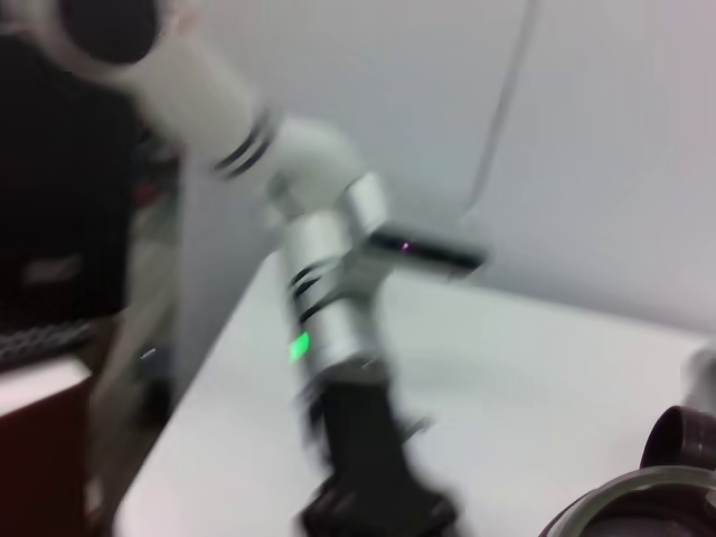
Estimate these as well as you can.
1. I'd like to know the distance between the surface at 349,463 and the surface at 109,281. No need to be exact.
21 inches
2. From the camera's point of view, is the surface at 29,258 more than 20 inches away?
Yes
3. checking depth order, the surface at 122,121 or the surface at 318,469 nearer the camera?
The surface at 318,469
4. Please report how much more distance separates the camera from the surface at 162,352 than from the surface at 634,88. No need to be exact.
37 inches
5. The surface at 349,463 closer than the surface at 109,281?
Yes
